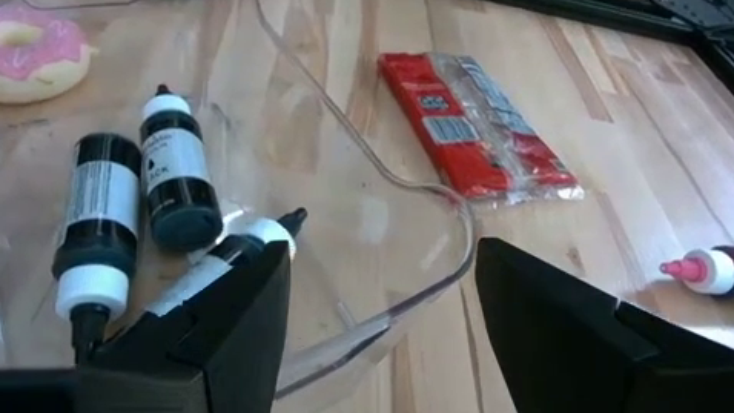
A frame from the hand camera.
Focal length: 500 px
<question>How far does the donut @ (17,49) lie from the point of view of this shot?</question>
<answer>About 31.0 cm.</answer>
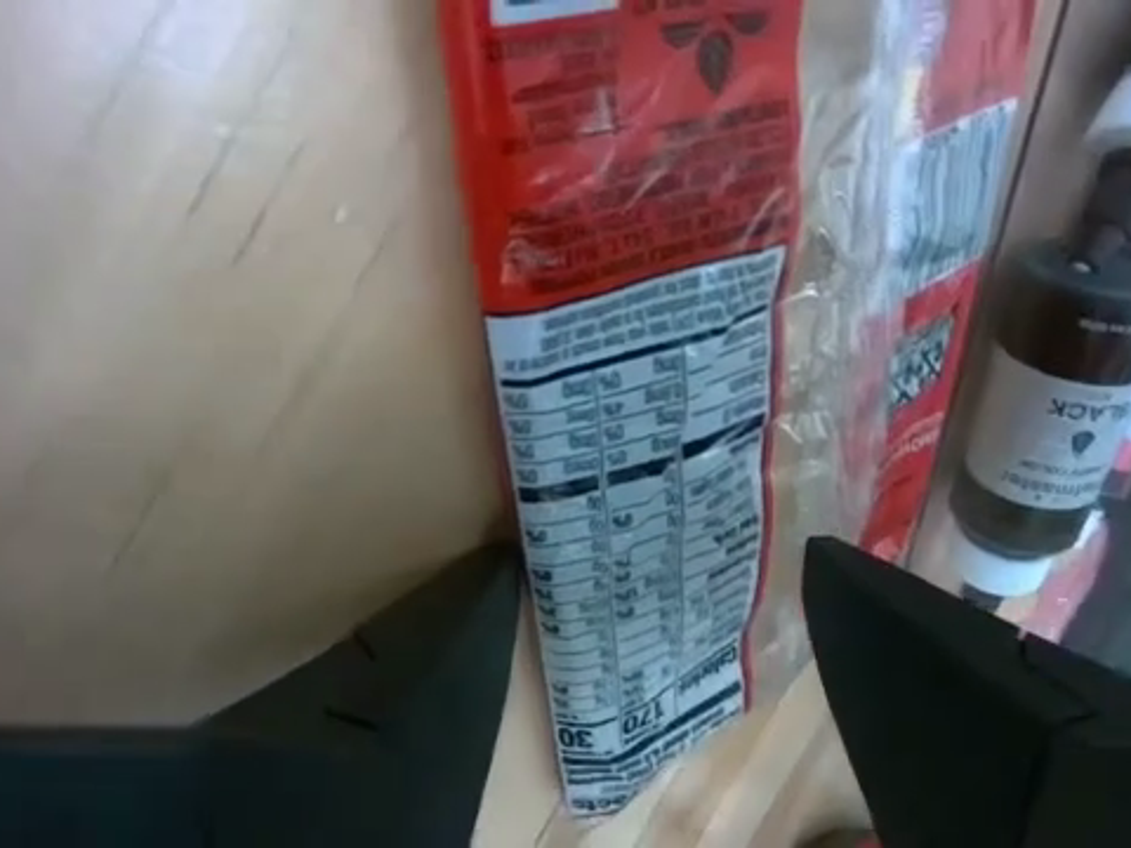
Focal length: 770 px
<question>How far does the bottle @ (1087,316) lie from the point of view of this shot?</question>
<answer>About 16.2 cm.</answer>
